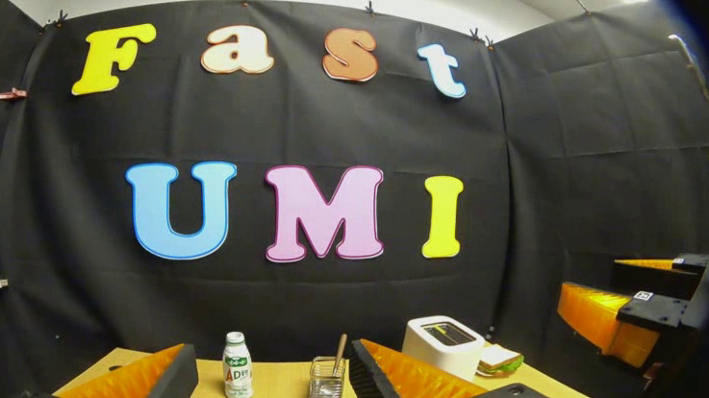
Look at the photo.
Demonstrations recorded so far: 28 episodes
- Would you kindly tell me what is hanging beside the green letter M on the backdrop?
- The letter M is actually pinkish-purple rather than green, and it hangs between a blue U and a yellow I.
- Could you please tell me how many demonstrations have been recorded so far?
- 28 episodes.
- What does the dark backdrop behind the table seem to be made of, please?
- Black fabric.
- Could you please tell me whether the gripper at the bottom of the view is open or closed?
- It is open.
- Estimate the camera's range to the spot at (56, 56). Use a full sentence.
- The camera depth at the spot at (56, 56) is 0.637 metres.
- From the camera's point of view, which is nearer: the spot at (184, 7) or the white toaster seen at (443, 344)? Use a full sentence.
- Of the spot at (184, 7) and the white toaster seen at (443, 344), nearest the camera position is the white toaster seen at (443, 344).
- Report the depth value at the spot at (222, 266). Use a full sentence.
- From the lens, the spot at (222, 266) is about 0.807 metres away.
